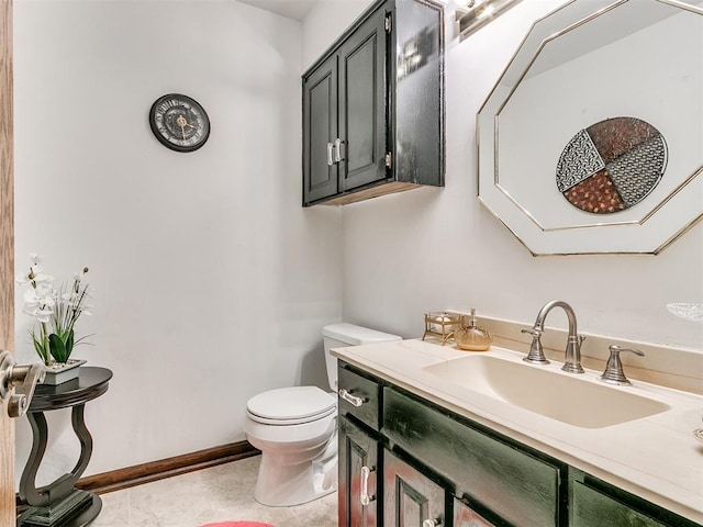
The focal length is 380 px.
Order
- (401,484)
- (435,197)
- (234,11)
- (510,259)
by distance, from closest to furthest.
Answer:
(401,484) < (510,259) < (435,197) < (234,11)

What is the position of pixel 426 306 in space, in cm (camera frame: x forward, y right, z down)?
(173, 34, 20)

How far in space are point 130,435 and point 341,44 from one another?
223 cm

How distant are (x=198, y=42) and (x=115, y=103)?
0.57 m

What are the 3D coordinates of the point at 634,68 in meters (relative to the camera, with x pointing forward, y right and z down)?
(1.04, 0.76, -0.53)

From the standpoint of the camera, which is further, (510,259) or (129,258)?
(129,258)

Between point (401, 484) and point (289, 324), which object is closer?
point (401, 484)

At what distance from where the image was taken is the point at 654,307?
1.00 meters

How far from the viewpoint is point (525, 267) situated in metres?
1.31

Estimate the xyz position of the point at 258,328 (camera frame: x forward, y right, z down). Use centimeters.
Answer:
(229, -55, 39)

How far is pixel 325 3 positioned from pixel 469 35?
1084 mm

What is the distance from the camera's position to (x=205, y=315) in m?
2.14

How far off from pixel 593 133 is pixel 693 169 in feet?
0.91

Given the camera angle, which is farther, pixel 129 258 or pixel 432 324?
pixel 129 258

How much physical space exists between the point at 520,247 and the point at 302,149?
1529 millimetres

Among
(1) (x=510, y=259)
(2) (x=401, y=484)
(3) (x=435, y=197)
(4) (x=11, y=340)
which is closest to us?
(4) (x=11, y=340)

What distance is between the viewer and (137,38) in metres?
1.97

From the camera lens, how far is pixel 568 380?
40.8 inches

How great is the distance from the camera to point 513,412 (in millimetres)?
790

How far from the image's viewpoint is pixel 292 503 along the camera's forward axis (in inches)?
69.8

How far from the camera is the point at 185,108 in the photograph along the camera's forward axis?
208 centimetres

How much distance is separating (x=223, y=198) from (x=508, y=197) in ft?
5.02

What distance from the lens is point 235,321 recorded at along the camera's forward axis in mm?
2223
